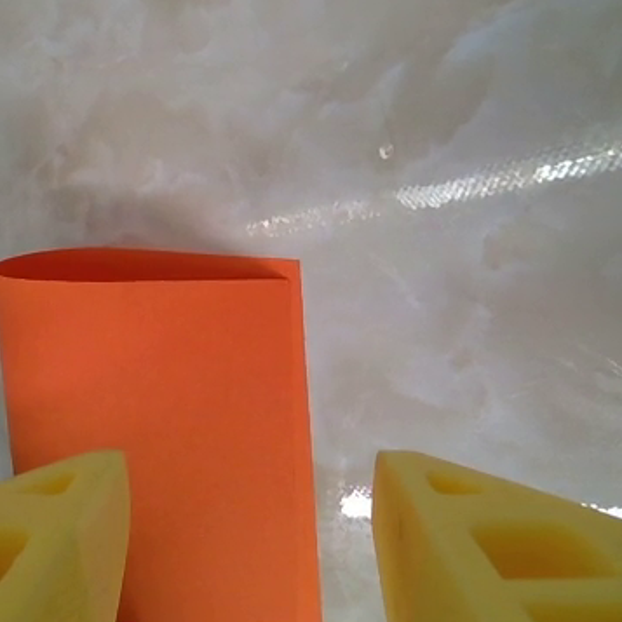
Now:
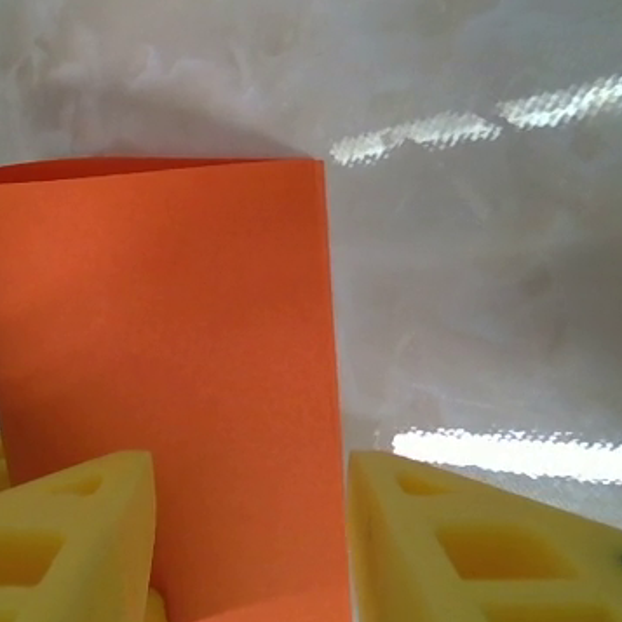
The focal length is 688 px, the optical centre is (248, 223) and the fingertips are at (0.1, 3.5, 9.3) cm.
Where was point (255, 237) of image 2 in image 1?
[244, 321]
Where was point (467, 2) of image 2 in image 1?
[407, 151]
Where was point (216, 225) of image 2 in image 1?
[213, 311]
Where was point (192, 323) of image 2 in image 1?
[192, 390]
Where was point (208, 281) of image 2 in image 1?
[205, 356]
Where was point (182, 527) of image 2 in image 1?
[159, 576]
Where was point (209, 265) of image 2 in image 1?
[207, 343]
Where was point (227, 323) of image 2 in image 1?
[220, 390]
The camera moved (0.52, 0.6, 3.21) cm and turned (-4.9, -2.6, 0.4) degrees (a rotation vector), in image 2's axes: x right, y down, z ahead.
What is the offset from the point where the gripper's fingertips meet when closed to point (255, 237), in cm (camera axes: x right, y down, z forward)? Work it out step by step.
Same point in image 1: (244, 321)
Lens distortion: small, but the parallax is too slight for a reliable depth
Depth ~ 12.6 cm
Right of the camera = (x - centre x) * depth / focal length = (255 - 248) * 12.6 / 688 = 0.1 cm
Down from the camera = (y - centre y) * depth / focal length = (237 - 223) * 12.6 / 688 = 0.3 cm
From the fingertips = (right, down, depth) - fingertips = (0.1, 0.3, 12.6) - (0.1, 3.5, 9.3) = (0.0, -3.2, 3.3) cm
Would closing now pinch that exact spot? no
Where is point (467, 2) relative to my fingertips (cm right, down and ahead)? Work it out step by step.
Same point in image 1: (407, 151)
Lens distortion: small
With the camera's turn undone = (407, 151) rotated by (4.9, 2.6, -0.4) degrees = (442, 88)
Parallax in y = 88 - 2 = 86 px
Pixels from centre = 88 - 223 = -135 px
Depth = (focal length * move down - pixels from centre * move ahead) / parallax = (688 * 0.6 - (-135) * 3.21) / 86 = (412.8 - (-433.35)) / 86 = 846.15 / 86 = 9.8 cm
Right of the camera = (x - centre x) * depth / focal length = (467 - 248) * 9.8 / 688 = 3.1 cm
Down from the camera = (y - centre y) * depth / focal length = (2 - 223) * 9.8 / 688 = -3.1 cm
From the fingertips = (right, down, depth) - fingertips = (3.1, -3.1, 9.8) - (0.1, 3.5, 9.3) = (3.0, -6.6, 0.5) cm
Would closing now pinch that exact spot? no
